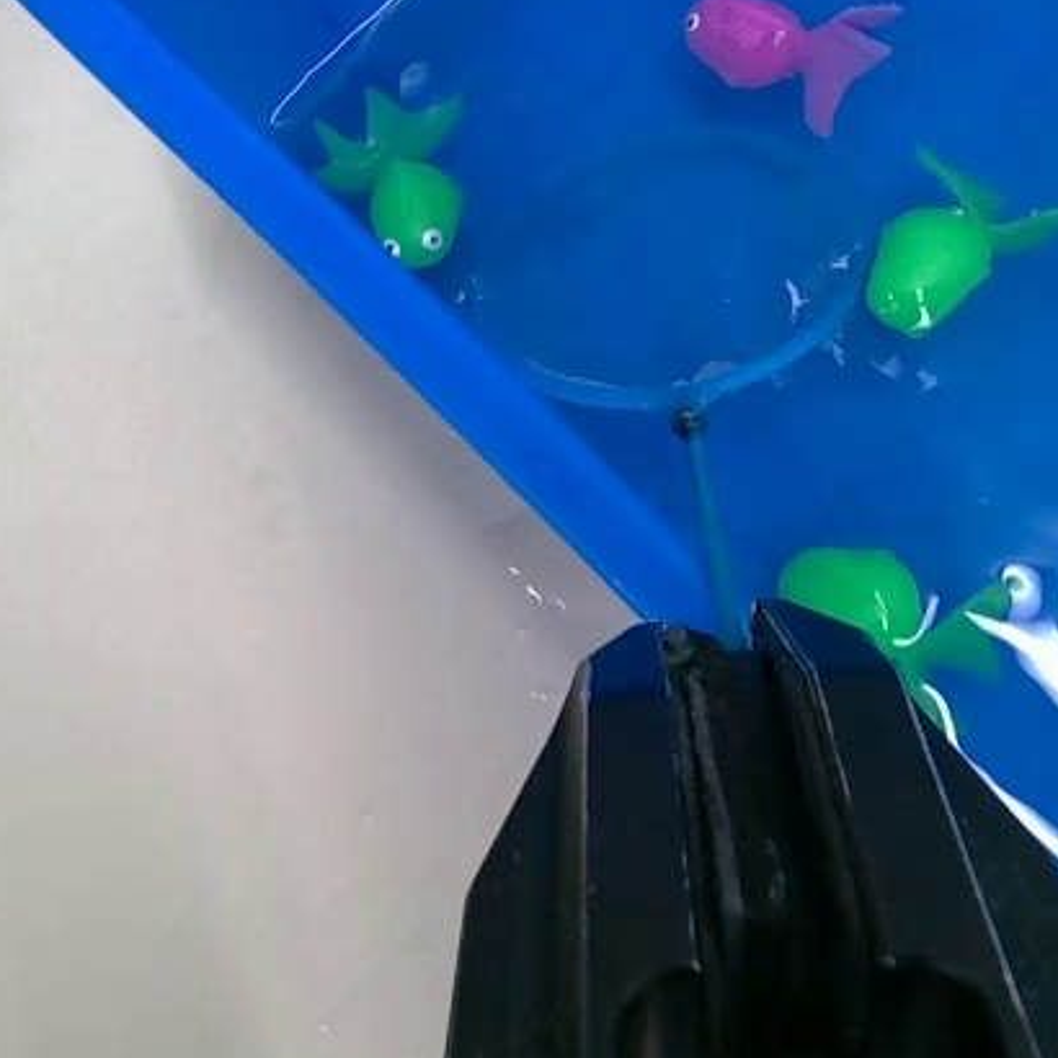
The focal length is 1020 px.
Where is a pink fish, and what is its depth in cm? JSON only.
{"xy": [747, 39], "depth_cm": 17.6}
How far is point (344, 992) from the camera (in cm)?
17.8
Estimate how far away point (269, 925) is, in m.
0.185
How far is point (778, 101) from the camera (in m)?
0.178
